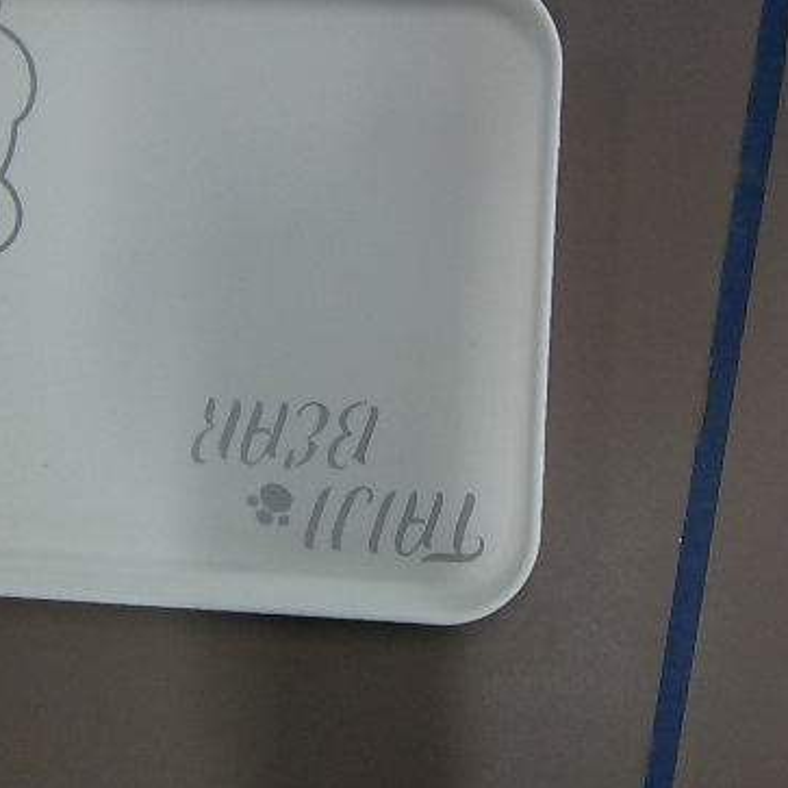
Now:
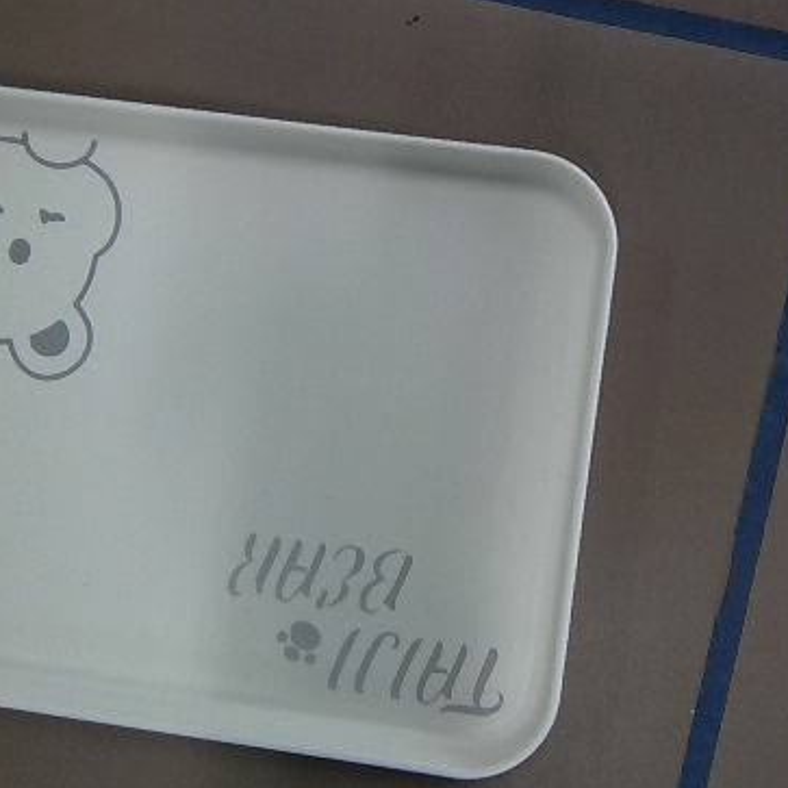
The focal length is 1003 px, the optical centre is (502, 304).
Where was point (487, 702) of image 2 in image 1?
[468, 548]
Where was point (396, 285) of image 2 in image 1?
[333, 126]
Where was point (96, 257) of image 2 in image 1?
[15, 125]
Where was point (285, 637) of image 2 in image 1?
[255, 500]
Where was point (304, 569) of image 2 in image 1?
[268, 431]
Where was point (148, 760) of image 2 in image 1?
[131, 635]
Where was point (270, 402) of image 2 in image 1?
[214, 261]
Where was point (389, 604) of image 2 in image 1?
[359, 458]
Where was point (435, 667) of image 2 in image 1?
[412, 517]
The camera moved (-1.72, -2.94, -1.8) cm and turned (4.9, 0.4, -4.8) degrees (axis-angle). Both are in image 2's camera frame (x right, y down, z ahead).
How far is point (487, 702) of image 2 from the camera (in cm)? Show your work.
In image 1: (468, 548)
Lens distortion: small
Corrected for the turn = (468, 548) rotated by (-4.9, -0.4, 4.8) degrees = (436, 637)
Disparity in y = 637 - 702 = -65 px
Pixels from centre = 637 - 304 = 333 px
Depth = (focal length * move down - pixels from centre * move ahead) / disparity = (1003 * (-2.94) - 333 * (-1.8)) / (-65) = (-2948.82 - (-599.4)) / (-65) = -2349.42 / (-65) = 36.1 cm
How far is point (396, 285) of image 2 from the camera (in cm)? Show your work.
In image 1: (333, 126)
Lens distortion: small
Corrected for the turn = (333, 126) rotated by (-4.9, -0.4, 4.8) degrees = (340, 200)
Disparity in y = 200 - 285 = -85 px
Pixels from centre = 200 - 304 = -104 px
Depth = (focal length * move down - pixels from centre * move ahead) / disparity = (1003 * (-2.94) - (-104) * (-1.8)) / (-85) = (-2948.82 - 187.2) / (-85) = -3136.02 / (-85) = 36.9 cm
